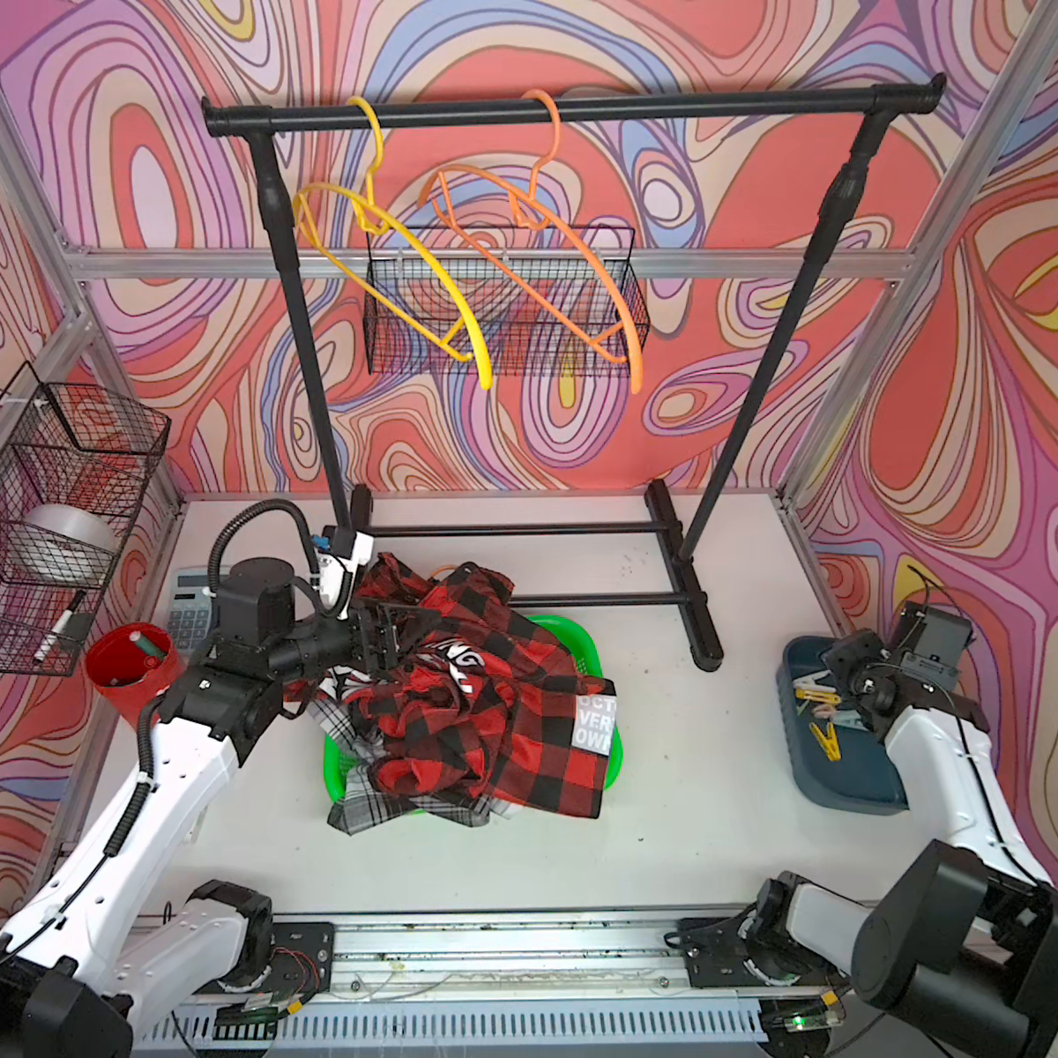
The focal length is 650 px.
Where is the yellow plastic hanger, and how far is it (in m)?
(351, 235), 0.909 m
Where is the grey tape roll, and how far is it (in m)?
(75, 544), 0.714 m
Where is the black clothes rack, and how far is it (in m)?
(868, 108), 0.589 m
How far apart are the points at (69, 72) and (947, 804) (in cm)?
113.2
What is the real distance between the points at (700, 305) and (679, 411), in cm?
19.6
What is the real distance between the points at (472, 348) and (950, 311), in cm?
70.4
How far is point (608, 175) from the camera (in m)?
0.854
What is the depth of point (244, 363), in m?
1.055
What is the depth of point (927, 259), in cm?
88.7
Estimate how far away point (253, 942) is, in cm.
65.8
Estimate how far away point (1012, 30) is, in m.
0.729
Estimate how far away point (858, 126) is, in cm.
60.6
